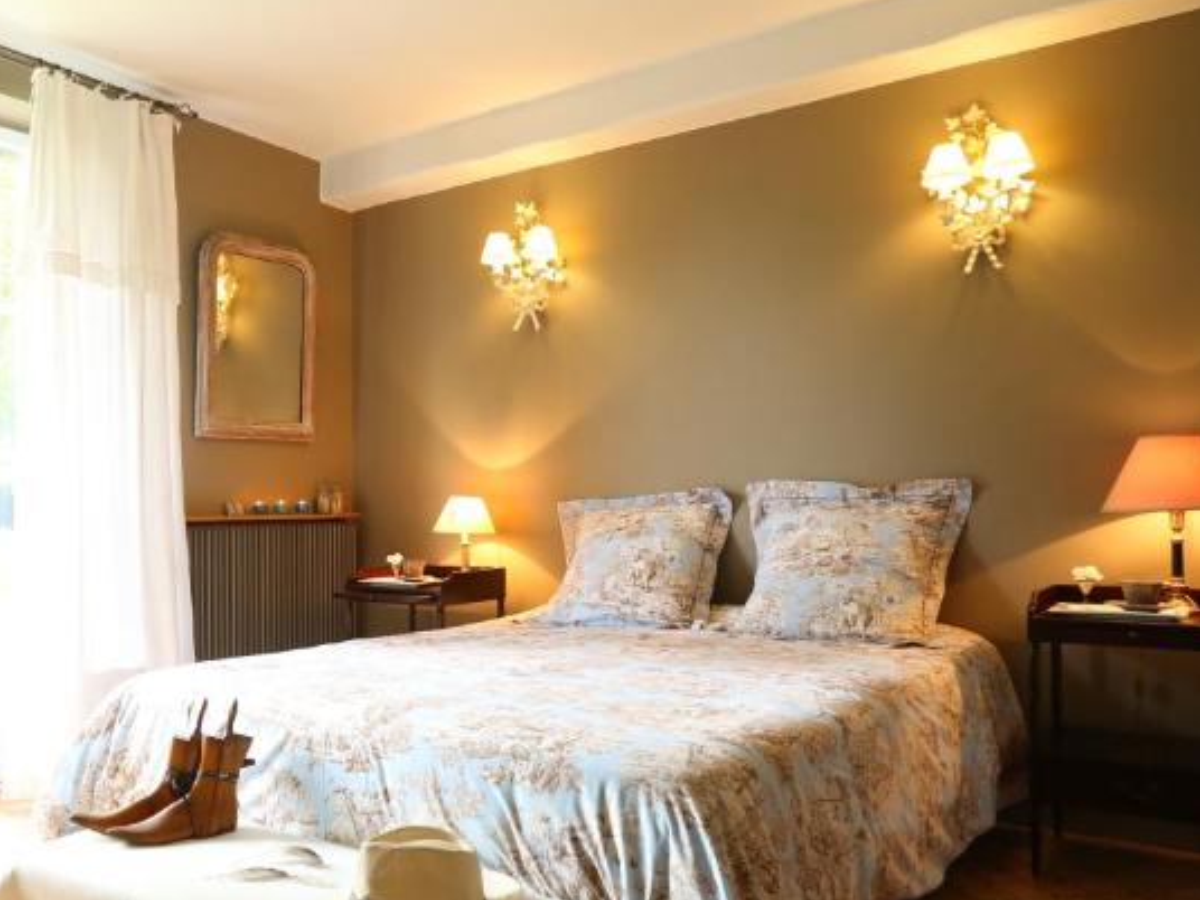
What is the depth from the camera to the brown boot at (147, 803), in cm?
224.0
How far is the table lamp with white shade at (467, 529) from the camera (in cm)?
456.2
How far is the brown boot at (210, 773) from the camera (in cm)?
219.3
